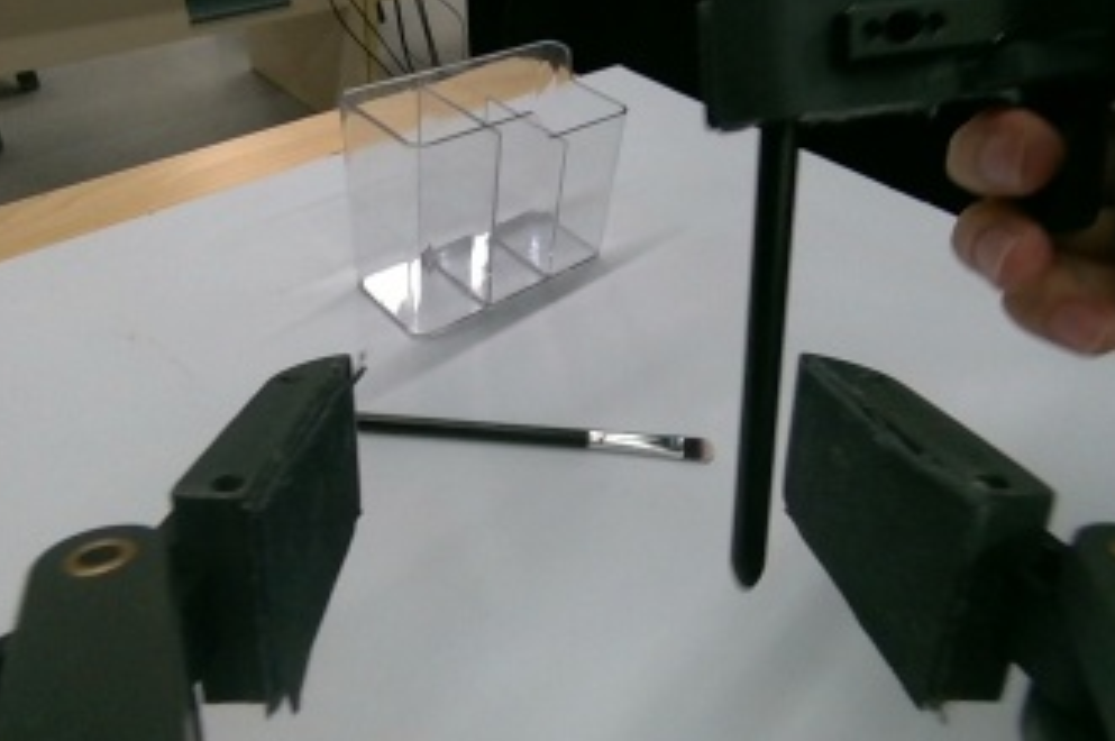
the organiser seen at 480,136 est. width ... 133 millimetres
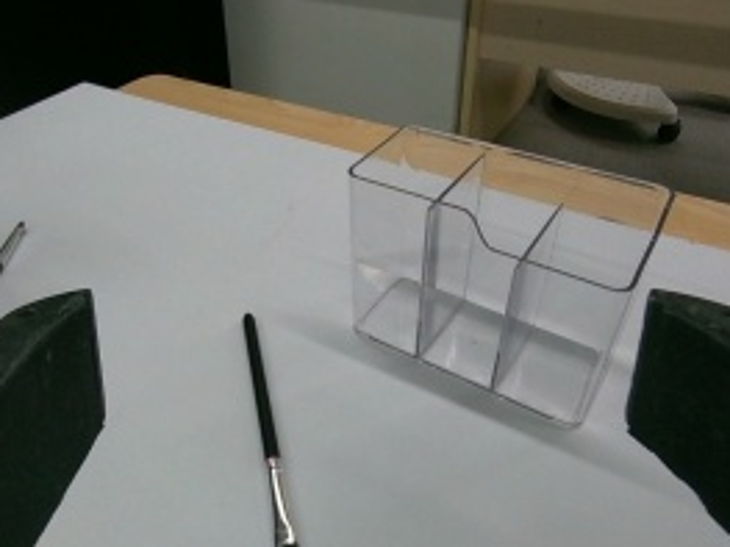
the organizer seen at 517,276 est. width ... 122 millimetres
